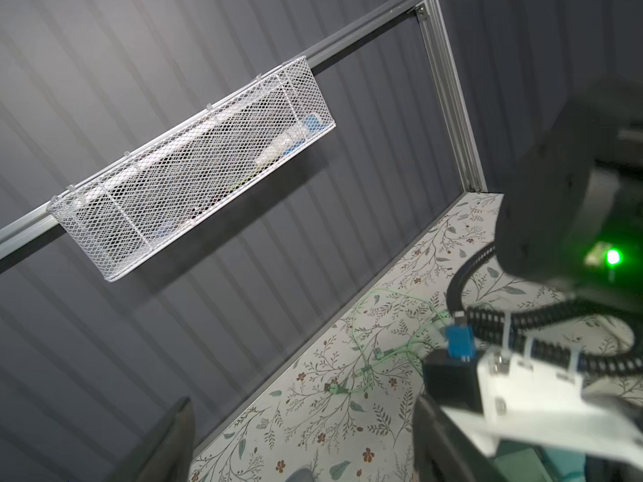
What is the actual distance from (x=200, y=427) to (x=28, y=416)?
278 mm

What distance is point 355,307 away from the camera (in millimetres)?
666

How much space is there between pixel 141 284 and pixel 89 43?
1.119ft

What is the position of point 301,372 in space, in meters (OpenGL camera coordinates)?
(-0.041, -0.242, -0.587)

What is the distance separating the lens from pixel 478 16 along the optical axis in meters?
0.626

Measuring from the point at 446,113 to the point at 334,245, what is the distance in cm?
43.1

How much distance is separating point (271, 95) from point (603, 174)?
0.434 m

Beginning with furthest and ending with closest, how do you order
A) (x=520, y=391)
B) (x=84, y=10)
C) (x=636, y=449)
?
(x=84, y=10), (x=520, y=391), (x=636, y=449)

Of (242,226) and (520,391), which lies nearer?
(520,391)

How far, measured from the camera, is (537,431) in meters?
0.149

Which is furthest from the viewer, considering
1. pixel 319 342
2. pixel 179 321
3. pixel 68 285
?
pixel 319 342

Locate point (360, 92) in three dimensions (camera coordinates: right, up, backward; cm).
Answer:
(8.1, 29.5, -64.5)

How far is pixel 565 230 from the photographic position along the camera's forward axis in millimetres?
96

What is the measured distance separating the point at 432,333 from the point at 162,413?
1.672ft

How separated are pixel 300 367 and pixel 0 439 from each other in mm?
479

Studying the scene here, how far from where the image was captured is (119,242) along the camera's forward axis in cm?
37.2

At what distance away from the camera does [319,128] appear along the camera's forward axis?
47.5 centimetres

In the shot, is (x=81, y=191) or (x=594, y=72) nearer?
(x=81, y=191)

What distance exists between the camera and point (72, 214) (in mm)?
356

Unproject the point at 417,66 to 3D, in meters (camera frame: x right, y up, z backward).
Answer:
(0.218, 0.378, -0.710)

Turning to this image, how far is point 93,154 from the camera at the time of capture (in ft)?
1.367

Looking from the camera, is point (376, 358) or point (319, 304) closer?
point (376, 358)

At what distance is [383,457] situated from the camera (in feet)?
1.344
